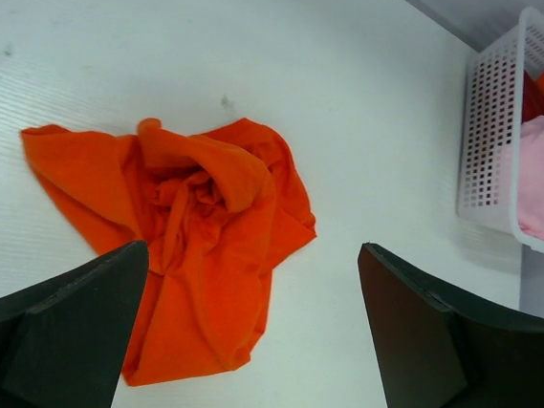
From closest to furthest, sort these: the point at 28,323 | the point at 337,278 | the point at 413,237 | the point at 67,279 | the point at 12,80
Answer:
the point at 28,323 < the point at 67,279 < the point at 12,80 < the point at 337,278 < the point at 413,237

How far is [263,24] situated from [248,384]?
0.393 metres

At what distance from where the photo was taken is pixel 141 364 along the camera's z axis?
0.304 metres

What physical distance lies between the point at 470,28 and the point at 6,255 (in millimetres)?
745

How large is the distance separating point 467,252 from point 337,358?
11.72 inches

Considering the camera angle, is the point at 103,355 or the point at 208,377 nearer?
the point at 103,355

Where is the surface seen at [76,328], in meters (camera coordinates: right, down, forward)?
(-0.050, 0.032, 0.094)

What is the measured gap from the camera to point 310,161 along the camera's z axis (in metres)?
0.445

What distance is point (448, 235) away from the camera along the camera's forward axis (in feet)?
1.885

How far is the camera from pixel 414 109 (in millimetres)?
553

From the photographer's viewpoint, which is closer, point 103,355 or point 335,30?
point 103,355

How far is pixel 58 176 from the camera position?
280 mm

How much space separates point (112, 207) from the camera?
0.288 meters

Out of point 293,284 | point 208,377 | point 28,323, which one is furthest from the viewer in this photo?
point 293,284

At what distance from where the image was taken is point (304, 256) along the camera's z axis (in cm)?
43.1

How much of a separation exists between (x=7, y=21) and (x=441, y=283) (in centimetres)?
36.4

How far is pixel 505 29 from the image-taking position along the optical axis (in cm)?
64.1

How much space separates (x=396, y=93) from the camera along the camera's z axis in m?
0.535

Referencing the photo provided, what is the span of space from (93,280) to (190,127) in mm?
286

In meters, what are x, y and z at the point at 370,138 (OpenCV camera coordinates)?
(0.131, -0.088, 0.501)

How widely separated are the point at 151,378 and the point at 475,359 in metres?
0.305

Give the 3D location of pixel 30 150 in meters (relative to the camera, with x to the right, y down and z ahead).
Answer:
(-0.180, -0.040, 0.273)

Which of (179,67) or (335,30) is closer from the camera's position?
(179,67)
